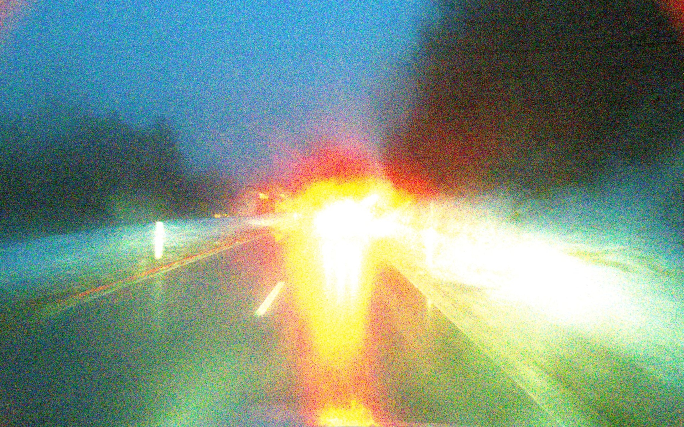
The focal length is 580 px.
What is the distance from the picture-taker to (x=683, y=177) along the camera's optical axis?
10.0 m

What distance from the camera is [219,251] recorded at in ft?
65.0

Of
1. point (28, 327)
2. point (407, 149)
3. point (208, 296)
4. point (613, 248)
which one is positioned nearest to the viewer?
point (28, 327)

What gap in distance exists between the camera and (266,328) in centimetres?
735

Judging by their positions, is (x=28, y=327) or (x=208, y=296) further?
(x=208, y=296)

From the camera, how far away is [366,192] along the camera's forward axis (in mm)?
65034

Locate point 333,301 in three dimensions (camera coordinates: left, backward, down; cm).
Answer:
(25, -989, 150)

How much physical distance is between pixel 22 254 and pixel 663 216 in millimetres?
15065

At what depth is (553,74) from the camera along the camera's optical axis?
18721 millimetres

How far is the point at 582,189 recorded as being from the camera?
46.3 ft

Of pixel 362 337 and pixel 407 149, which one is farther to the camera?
pixel 407 149

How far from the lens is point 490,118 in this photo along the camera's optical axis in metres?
23.0

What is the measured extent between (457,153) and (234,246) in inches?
513

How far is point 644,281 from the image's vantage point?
7.66m

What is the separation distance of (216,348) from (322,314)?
89.8 inches

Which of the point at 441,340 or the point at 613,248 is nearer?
the point at 441,340

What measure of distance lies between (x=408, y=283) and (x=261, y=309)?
14.9 feet

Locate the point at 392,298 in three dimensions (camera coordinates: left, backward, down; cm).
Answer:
(-78, -1004, 147)

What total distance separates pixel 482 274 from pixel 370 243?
51516mm

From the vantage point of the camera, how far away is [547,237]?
1193 centimetres

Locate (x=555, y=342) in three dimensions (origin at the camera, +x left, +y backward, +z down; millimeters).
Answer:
(-2329, -6432, 1414)

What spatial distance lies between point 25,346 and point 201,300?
3.27m

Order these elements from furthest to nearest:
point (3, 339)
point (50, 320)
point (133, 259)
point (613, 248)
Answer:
point (133, 259) → point (613, 248) → point (50, 320) → point (3, 339)
